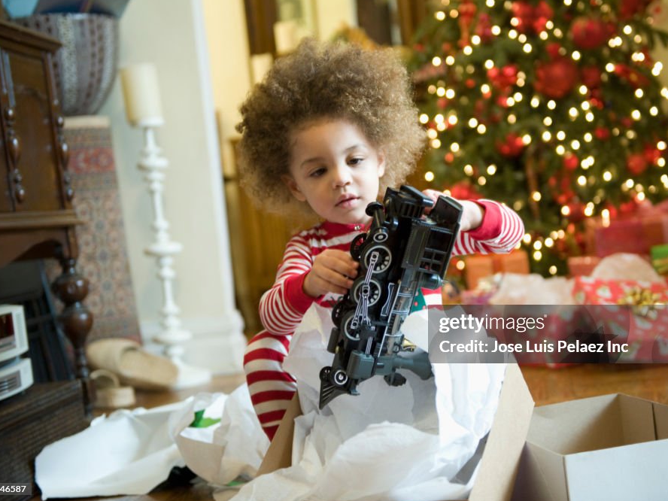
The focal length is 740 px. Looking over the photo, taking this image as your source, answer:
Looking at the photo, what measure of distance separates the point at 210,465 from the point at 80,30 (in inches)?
65.4

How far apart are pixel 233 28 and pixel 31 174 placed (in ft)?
8.73

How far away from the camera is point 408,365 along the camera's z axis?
2.95 ft

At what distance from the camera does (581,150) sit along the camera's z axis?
2.79 metres

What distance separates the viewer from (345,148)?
1131mm

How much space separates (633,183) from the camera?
2853 millimetres

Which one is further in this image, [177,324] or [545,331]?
[177,324]

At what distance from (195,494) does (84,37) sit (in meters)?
1.67

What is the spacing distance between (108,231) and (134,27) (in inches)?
30.9

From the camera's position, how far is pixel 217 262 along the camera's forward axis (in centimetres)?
285

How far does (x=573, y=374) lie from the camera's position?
198cm

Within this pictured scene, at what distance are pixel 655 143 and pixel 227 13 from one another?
252cm

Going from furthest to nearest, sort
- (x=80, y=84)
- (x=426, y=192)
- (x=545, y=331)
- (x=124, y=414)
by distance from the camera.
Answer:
(x=80, y=84)
(x=545, y=331)
(x=124, y=414)
(x=426, y=192)

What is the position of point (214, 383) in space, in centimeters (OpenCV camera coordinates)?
(-41, 45, 252)

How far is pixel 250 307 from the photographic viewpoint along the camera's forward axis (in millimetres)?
4198

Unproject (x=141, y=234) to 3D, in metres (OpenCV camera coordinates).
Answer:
(-0.73, -0.06, 2.84)

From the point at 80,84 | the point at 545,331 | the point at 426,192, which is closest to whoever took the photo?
the point at 426,192

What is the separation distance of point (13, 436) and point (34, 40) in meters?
0.99

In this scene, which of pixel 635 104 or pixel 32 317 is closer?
pixel 32 317

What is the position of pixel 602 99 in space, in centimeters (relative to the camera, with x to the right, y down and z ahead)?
(104, -59, 284)

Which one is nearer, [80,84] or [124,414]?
[124,414]

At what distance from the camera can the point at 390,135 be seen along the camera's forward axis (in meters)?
1.22

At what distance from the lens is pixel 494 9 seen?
9.55 ft
